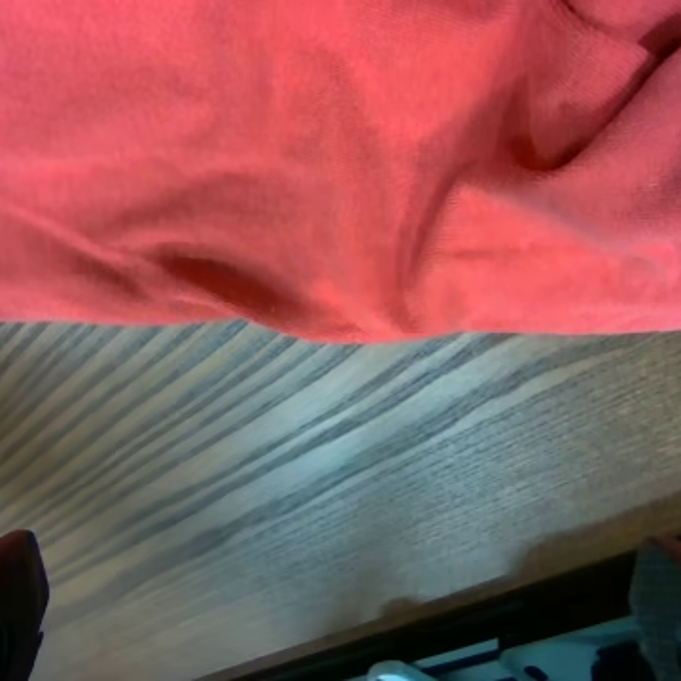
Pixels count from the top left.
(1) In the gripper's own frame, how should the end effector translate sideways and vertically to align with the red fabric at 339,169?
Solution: The gripper should go 0.4 cm to the left and 4.4 cm up.
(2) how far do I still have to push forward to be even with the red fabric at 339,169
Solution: Estimated 9.7 cm.
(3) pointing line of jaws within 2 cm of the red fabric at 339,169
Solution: no
